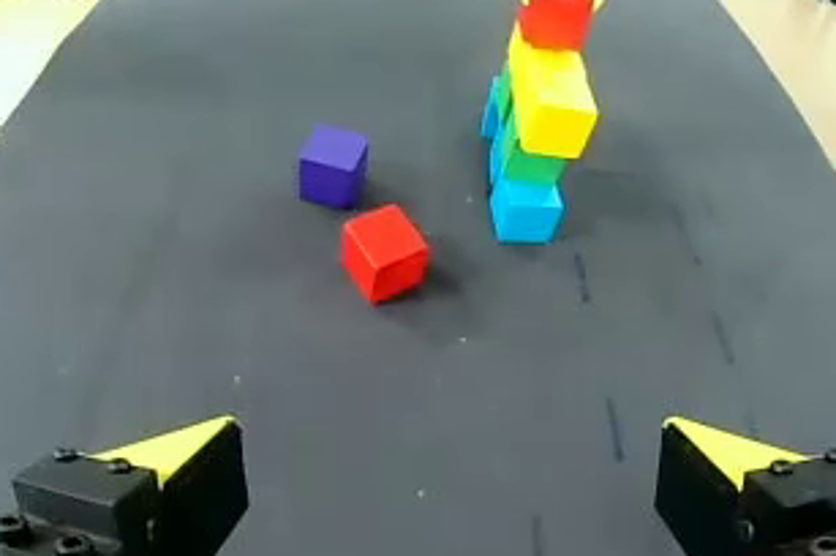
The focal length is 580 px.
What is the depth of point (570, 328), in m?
0.290
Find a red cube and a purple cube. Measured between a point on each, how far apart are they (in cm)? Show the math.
Red cube: at (385, 252), depth ~ 26.1 cm
Purple cube: at (330, 164), depth ~ 28.8 cm
Difference in the image plane ~ 5.4 cm
Depth difference = 28.8 - 26.1 = 2.7 cm
Distance = sqrt(difference in the image plane**2 + depth difference**2) = sqrt(5.4**2 + 2.7**2) = 6.0 cm
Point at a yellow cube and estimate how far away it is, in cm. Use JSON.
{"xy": [548, 80], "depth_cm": 27.4}
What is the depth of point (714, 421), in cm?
26.8
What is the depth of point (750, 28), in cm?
266.9
